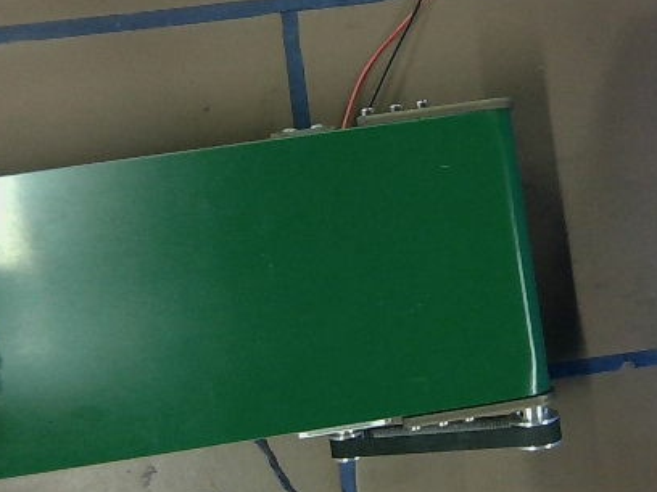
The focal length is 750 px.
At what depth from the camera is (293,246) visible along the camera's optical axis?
0.381 m

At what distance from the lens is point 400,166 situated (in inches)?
14.85

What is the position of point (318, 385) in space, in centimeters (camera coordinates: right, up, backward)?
(-0.5, -7.0, -38.0)

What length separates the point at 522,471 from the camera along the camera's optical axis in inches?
17.68

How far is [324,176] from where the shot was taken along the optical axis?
0.379 metres

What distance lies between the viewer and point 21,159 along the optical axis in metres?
0.453

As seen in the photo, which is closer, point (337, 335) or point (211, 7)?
point (337, 335)

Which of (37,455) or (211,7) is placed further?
(211,7)

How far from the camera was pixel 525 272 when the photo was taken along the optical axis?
1.233ft

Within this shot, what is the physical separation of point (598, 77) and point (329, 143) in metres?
0.180

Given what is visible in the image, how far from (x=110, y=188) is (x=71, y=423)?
0.119 m

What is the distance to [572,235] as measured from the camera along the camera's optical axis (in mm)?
443

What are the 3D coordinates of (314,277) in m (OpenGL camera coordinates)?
(-0.007, -0.016, -0.380)

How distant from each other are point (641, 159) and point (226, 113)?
0.251m

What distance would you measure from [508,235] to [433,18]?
149mm

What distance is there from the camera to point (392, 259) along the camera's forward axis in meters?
0.378

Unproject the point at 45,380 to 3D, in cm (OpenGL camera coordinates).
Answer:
(-14.0, -6.7, -38.8)

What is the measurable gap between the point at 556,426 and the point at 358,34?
0.250 meters

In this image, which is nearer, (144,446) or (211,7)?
(144,446)

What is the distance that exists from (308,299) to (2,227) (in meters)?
0.155

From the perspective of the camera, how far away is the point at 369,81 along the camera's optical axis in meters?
0.444
